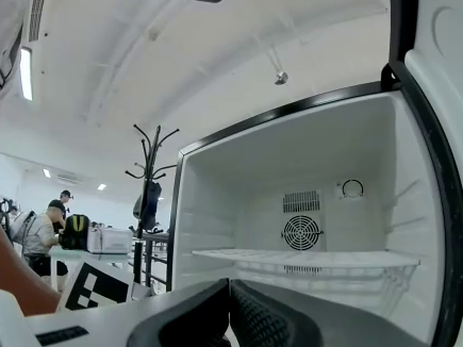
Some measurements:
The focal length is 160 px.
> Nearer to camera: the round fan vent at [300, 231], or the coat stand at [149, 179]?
round fan vent
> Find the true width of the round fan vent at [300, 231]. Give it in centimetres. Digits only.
8.2
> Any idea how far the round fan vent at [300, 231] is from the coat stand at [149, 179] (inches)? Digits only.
36.8
